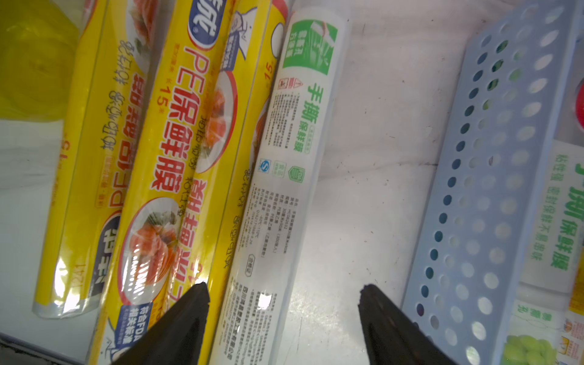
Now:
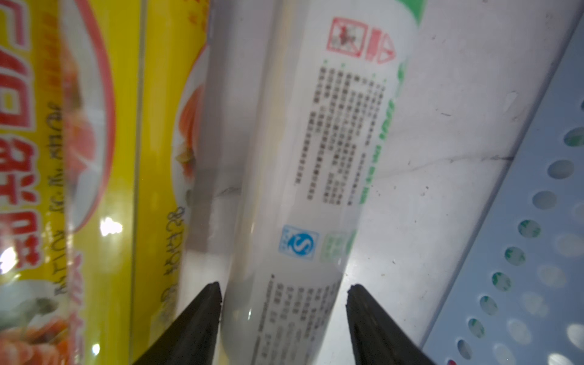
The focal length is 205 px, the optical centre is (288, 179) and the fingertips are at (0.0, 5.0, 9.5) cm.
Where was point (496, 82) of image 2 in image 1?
[418, 121]
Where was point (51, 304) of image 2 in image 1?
[174, 219]
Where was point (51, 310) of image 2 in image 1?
[173, 223]
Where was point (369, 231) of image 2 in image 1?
[353, 207]
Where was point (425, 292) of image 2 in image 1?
[398, 259]
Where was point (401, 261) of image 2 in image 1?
[377, 232]
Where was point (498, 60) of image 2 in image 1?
[416, 109]
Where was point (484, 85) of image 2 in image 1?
[411, 122]
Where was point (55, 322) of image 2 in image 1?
[172, 232]
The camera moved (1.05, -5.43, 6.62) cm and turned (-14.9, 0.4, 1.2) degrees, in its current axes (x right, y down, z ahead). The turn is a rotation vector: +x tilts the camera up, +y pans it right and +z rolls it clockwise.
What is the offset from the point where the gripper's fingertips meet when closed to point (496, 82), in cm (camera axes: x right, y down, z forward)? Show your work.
Match in image 1: (418, 121)
Lens distortion: small
Corrected for the turn = (418, 121) rotated by (14.9, -0.4, -1.2) degrees = (430, 55)
Shift in x = 430 − 496 = -66 px
Pixels from centre = 430 − 288 = 142 px
Depth = (focal length × move right − pixels from centre × move ahead) ÷ shift = (205 × 1.05 − 142 × 6.62) ÷ (-66) = (215.25 − 940.04) ÷ (-66) = -724.79 ÷ (-66) = 11.0 cm
Right of the camera ≈ 11.3 cm
Down from the camera ≈ -4.9 cm
From the fingertips = (right, down, depth) − fingertips = (11.3, -4.9, 11.0) − (0.0, 5.0, 9.5) = (11.3, -9.9, 1.5) cm
Between the fingers? no
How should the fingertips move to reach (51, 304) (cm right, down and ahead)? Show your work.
Match in image 1: (174, 219)
Lens distortion: small
Corrected for the turn = (174, 219) rotated by (14.9, -0.4, -1.2) degrees = (174, 168)
Shift in y = 168 − 304 = -136 px
Pixels from centre = 168 − 179 = -11 px
Depth = (focal length × move down − pixels from centre × move ahead) ÷ shift = (205 × (-5.43) − (-11) × 6.62) ÷ (-136) = (-1113.15 − (-72.82)) ÷ (-136) = -1040.33 ÷ (-136) = 7.6 cm
Right of the camera ≈ -8.8 cm
Down from the camera ≈ 4.4 cm
From the fingertips = (right, down, depth) − fingertips = (-8.8, 4.4, 7.6) − (0.0, 5.0, 9.5) = (-8.8, -0.6, -1.9) cm
Between the fingers? no
